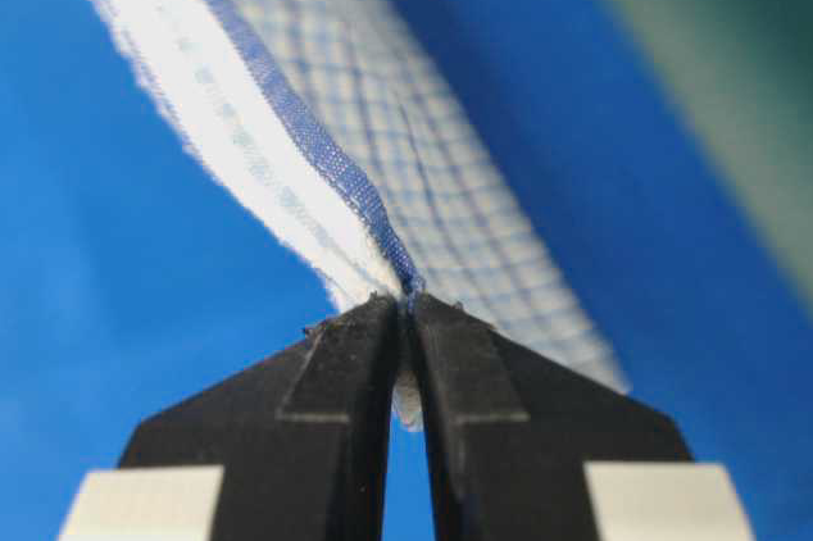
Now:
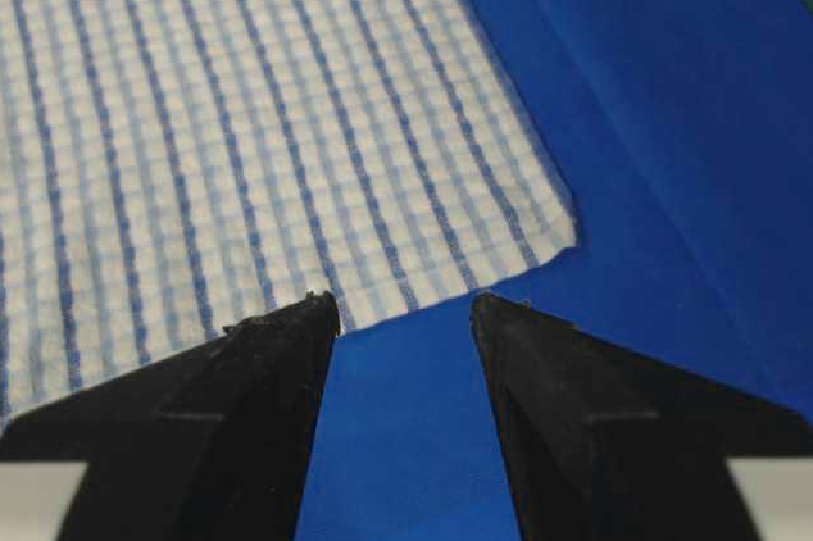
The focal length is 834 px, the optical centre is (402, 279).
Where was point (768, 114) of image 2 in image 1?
[652, 289]
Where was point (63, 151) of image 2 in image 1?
out of view
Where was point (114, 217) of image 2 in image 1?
out of view
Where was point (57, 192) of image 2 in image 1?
out of view
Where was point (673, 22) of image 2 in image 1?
[563, 176]
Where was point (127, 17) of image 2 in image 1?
out of view
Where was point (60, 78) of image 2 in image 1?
out of view
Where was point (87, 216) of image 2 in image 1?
out of view
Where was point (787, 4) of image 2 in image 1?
[678, 149]
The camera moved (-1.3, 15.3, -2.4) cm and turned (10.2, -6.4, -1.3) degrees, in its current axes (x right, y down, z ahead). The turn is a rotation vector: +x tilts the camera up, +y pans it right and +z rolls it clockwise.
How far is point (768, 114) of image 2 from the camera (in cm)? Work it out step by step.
In image 1: (652, 289)
Lens distortion: small
Corrected for the turn = (652, 289) rotated by (-10.2, 6.4, 1.3) degrees = (762, 450)
Parallax in y = 450 − 114 = 336 px
Pixels from centre = 450 − 279 = 171 px
Depth = (focal length × move down − pixels from centre × move ahead) ÷ parallax = (834 × 15.3 − 171 × (-2.4)) ÷ 336 = (12760.2 − (-410.4)) ÷ 336 = 13170.6 ÷ 336 = 39.2 cm
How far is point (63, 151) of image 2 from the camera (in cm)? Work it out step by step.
In image 1: out of view, so can't triangulate
Depth ≈ 37.7 cm
